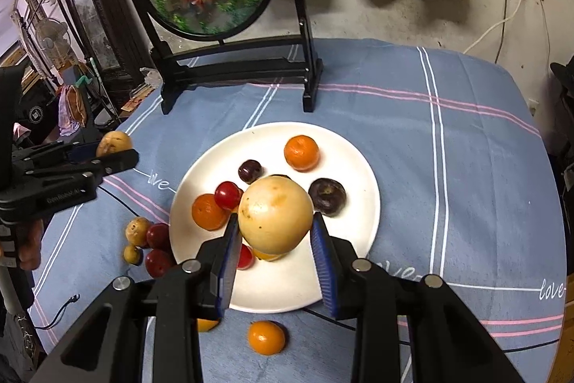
Which is the far one, the plate at x=284, y=284 or the pale yellow round fruit at x=275, y=207? Return JSON. Answer: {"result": "plate"}
Check whether the width of the pale yellow round fruit at x=275, y=207 is under 0.05 meters. Return JSON. Answer: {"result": true}
